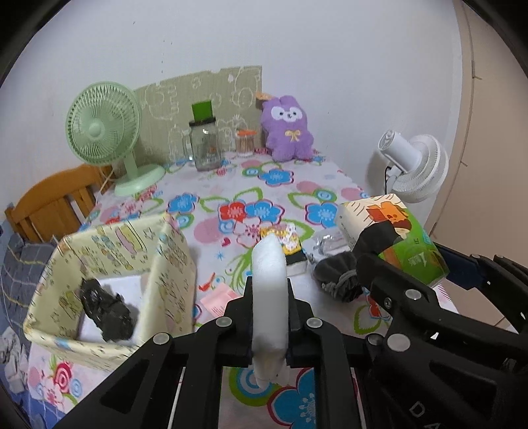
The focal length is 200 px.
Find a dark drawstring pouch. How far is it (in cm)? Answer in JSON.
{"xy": [340, 277], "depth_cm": 20.7}
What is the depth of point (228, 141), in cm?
61.3
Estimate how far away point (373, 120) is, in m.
0.634
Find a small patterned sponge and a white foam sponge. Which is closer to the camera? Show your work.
Small patterned sponge: pixel (290, 247), depth ≈ 26.1 cm
White foam sponge: pixel (269, 290), depth ≈ 9.1 cm
Comparison: 9.1 < 26.1
Closer: white foam sponge
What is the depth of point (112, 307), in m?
0.172
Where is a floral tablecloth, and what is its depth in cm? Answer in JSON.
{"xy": [273, 184], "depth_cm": 43.6}
